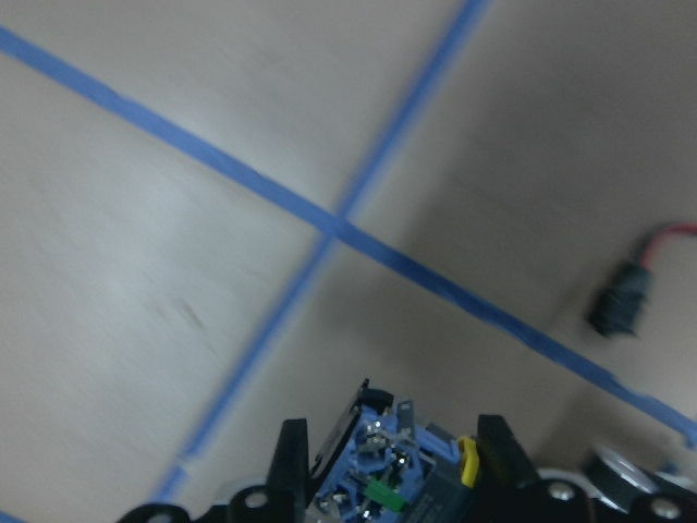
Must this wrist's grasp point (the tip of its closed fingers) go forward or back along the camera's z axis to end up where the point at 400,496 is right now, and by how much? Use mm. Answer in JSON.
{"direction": "back", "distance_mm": 38}

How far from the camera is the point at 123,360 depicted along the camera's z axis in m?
0.262

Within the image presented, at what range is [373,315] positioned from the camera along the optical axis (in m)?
0.261

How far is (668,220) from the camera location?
254 millimetres

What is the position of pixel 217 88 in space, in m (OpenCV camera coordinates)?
(-0.062, -0.081, 0.233)

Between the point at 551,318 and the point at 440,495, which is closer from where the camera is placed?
the point at 440,495

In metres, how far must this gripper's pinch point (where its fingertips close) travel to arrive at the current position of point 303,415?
0.121

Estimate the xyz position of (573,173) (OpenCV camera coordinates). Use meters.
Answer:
(0.109, -0.044, 0.247)

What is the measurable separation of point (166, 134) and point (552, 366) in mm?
229

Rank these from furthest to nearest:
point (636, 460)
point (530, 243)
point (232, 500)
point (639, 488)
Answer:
point (636, 460), point (530, 243), point (639, 488), point (232, 500)

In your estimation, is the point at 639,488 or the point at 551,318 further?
the point at 551,318

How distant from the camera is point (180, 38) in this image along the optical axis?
227 mm

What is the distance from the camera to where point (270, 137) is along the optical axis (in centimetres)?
23.9

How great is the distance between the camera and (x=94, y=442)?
0.894ft

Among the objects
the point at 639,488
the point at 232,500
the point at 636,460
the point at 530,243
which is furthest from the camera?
the point at 636,460

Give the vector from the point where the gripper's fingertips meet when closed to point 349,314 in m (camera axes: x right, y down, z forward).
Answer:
(-0.014, -0.031, 0.100)

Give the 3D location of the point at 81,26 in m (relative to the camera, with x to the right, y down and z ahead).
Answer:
(-0.121, -0.106, 0.225)

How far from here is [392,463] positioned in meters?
0.133

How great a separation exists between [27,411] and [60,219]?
0.107m

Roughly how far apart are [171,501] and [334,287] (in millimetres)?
155

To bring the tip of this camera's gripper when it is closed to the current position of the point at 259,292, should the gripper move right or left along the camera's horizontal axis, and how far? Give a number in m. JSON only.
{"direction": "left", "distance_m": 0.059}

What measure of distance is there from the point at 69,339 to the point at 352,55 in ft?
0.655

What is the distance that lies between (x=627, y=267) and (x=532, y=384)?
3.08 inches

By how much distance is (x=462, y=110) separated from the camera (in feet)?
0.782

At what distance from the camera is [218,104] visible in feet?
0.769

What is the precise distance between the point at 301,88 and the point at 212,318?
0.399 feet

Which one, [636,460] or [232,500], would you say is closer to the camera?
[232,500]
